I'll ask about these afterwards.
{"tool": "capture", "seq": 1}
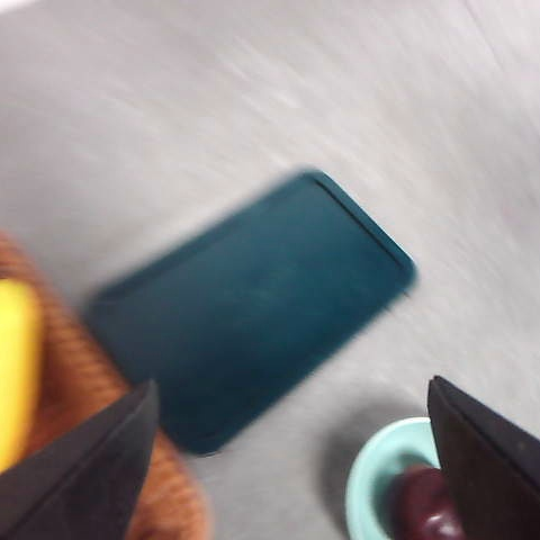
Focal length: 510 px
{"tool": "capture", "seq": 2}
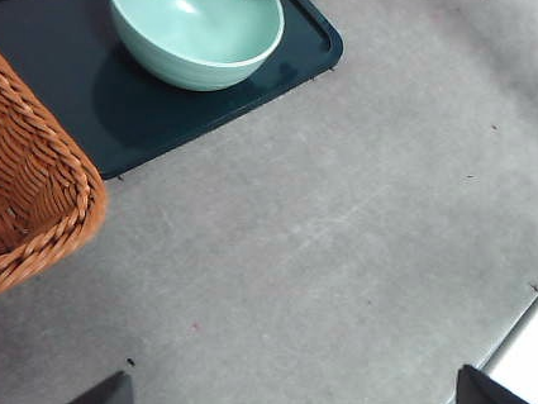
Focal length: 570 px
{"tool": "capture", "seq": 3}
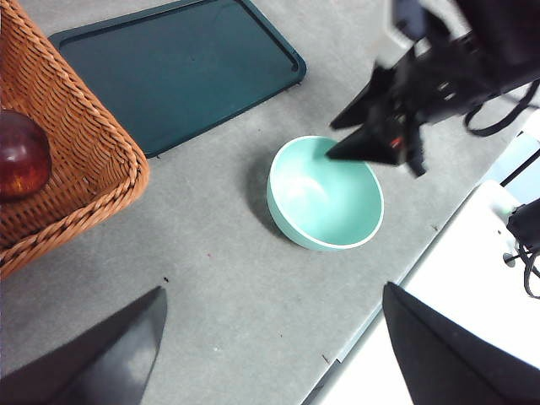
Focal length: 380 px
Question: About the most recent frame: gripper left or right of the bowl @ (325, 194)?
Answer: left

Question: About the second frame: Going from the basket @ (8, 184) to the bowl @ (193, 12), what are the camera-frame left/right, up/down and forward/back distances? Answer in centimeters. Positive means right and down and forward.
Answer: [8.3, -14.8, 12.3]

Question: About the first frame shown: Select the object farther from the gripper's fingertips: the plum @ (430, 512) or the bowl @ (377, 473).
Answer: bowl

